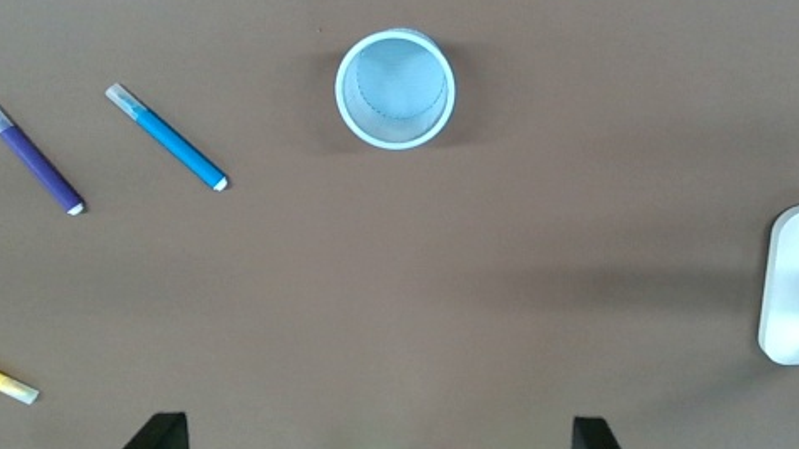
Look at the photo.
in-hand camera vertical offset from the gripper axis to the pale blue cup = Up 0.106 m.
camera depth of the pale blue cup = 0.578 m.
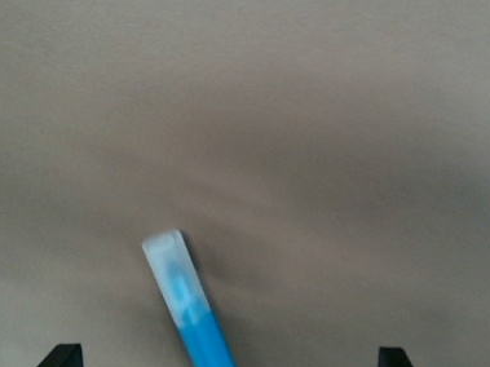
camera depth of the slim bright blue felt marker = 0.203 m.
